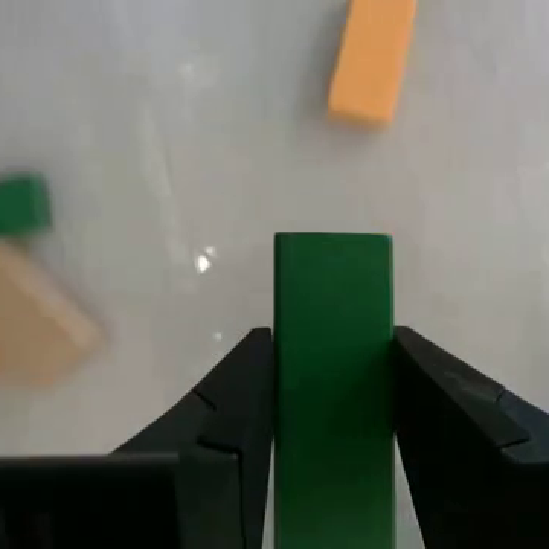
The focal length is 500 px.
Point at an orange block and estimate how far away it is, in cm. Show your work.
Location: (369, 69)
Edges: (341, 50), (405, 65)
Size in the image = sqrt((405 - 341)^2 + (65 - 50)^2) = 66 px
Physical size ≈ 2.9 cm
Depth = focal length * physical size / size in the image = 500 * 2.9 / 66 = 22.0 cm
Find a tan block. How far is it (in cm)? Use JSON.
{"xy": [0, 296], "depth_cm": 19.5}
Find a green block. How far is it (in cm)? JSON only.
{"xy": [333, 267], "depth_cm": 9.8}
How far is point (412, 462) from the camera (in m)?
0.09
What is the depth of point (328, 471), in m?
0.09
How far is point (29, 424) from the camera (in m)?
0.23
